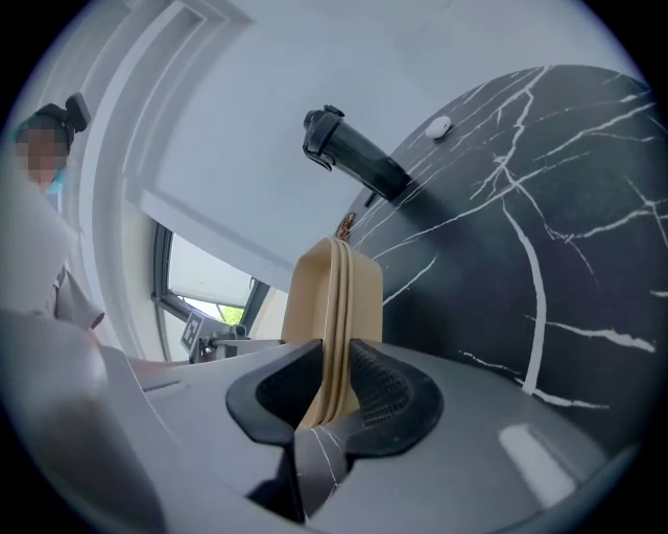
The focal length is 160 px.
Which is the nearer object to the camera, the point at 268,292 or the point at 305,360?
the point at 305,360

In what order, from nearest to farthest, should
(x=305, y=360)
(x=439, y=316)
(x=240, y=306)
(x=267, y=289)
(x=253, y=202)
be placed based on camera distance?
(x=305, y=360) → (x=439, y=316) → (x=253, y=202) → (x=267, y=289) → (x=240, y=306)

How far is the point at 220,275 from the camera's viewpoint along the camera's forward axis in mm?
1188

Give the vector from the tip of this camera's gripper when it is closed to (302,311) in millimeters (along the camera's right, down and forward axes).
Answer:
(-32, 3, 75)

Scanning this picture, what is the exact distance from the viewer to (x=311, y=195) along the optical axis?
1.875ft

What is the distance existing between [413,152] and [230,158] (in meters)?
0.639

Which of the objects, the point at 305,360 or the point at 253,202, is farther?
the point at 253,202

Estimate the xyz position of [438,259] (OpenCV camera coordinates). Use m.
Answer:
(0.102, -0.005, 0.137)

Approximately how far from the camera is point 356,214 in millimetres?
468

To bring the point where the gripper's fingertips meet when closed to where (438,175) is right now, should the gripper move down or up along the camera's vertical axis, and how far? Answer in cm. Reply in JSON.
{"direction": "up", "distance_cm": 18.1}

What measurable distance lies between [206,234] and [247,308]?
0.681m

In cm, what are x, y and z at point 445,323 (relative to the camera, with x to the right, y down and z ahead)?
(8.6, 4.6, 10.3)

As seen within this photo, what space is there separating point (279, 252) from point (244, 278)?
0.843m

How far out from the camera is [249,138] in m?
0.461

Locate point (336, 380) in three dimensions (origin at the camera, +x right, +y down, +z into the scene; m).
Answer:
(0.002, 0.083, 0.098)

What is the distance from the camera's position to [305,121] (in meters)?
0.223

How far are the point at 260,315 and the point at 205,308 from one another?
0.670m

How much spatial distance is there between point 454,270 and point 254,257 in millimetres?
662

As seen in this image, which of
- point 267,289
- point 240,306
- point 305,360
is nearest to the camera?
point 305,360

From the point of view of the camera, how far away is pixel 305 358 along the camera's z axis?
8.4 cm

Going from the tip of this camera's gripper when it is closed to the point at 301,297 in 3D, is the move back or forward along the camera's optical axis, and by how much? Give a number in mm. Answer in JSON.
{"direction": "forward", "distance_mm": 80}

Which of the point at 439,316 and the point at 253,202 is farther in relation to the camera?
the point at 253,202

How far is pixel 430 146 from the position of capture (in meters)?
0.238

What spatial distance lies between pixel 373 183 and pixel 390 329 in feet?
0.826

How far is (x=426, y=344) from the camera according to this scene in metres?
0.109

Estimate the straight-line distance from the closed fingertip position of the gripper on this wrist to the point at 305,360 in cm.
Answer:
2.5

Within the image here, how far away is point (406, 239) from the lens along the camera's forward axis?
19.8 cm
